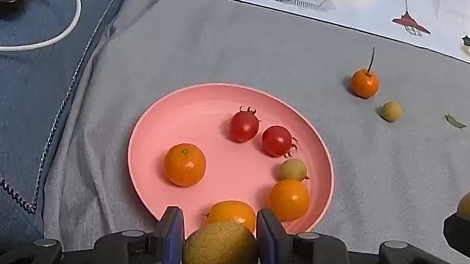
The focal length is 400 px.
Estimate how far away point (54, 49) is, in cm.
33.2
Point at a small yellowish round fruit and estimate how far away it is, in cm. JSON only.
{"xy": [391, 112], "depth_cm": 49.0}
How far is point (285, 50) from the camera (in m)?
0.561
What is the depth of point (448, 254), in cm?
36.4
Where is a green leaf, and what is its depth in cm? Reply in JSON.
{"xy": [455, 121], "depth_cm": 51.4}
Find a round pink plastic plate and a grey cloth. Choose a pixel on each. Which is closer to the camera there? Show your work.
Round pink plastic plate: pixel (152, 136), depth ≈ 39.8 cm
Grey cloth: pixel (422, 169), depth ≈ 44.5 cm
Compare the depths: 39.8 < 44.5
Closer: round pink plastic plate
